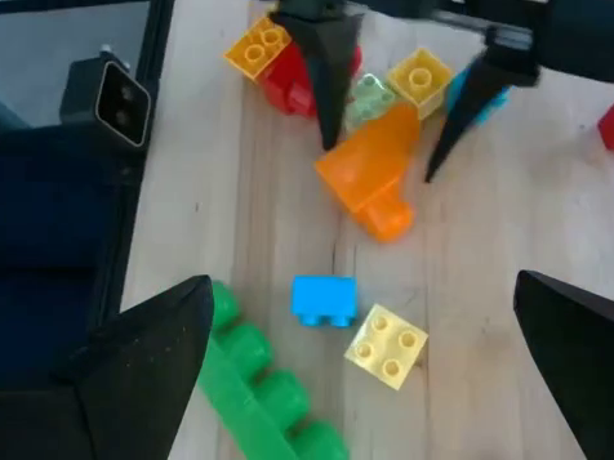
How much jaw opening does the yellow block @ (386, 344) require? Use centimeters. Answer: 3.1
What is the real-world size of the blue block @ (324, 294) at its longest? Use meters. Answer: 0.033
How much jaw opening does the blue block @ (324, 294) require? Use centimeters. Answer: 2.1
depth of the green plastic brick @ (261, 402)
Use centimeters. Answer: 20.5
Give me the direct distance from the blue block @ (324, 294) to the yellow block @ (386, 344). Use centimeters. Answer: 4.0
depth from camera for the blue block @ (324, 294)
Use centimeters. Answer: 21.2
